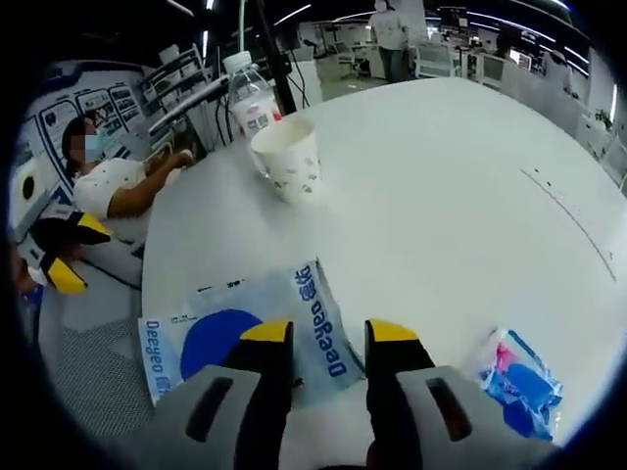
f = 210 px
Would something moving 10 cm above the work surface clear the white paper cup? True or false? True
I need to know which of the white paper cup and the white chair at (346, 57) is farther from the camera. white chair
